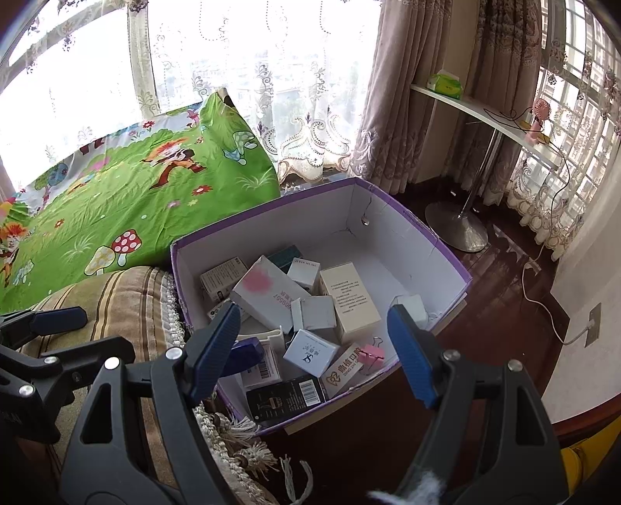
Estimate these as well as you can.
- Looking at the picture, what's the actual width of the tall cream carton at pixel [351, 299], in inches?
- 1.9 inches.
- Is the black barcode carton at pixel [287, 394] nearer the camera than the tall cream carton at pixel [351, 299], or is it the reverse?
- The black barcode carton.
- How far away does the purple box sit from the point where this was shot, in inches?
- 10.7 inches.
